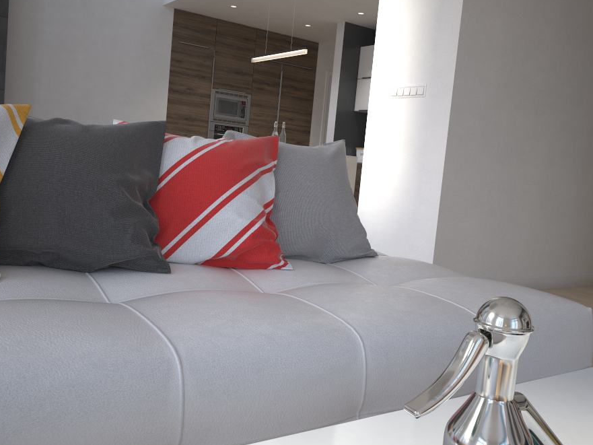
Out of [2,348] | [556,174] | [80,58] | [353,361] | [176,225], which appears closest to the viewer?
[2,348]

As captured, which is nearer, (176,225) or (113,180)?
(113,180)

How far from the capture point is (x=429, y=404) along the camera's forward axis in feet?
0.70

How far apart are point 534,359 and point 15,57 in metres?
6.52

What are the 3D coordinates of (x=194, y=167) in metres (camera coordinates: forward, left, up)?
(1.73, 0.29, 0.16)

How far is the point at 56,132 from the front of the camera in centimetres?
156

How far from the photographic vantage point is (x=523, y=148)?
13.1 feet

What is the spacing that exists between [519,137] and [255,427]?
11.1 ft

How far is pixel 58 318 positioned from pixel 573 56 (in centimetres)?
413

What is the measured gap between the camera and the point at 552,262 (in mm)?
4373

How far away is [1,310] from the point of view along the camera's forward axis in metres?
1.09

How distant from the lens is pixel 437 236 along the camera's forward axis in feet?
11.9

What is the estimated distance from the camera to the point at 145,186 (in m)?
1.63

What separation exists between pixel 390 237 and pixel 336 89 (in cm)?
382

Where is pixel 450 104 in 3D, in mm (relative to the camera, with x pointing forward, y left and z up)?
(3550, -921, 703)

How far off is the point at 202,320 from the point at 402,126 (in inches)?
116

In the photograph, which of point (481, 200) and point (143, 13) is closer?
point (481, 200)

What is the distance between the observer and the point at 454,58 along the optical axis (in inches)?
139

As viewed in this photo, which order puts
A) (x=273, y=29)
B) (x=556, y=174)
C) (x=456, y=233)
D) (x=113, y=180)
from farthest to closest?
(x=273, y=29) → (x=556, y=174) → (x=456, y=233) → (x=113, y=180)

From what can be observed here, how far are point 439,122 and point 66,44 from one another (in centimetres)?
491

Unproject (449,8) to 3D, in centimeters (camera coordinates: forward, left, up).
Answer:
(357, -92, 129)

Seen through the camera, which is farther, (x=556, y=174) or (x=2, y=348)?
(x=556, y=174)

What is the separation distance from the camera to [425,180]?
370 centimetres
